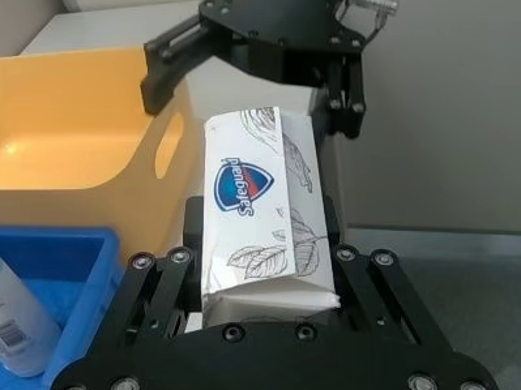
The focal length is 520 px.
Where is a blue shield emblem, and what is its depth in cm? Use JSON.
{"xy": [242, 179], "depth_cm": 15.3}
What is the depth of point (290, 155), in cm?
15.6
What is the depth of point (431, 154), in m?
0.98
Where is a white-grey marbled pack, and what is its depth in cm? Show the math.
Location: (260, 222)
Edge pixels: (204, 223), (321, 205)
Apparent size = √((321 − 204)² + (223 − 205)²) = 118 px
True size ≈ 3.5 cm
Distance = focal length × true size / apparent size = 520 × 3.5 / 118 = 15.4 cm
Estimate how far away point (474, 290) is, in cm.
112.9
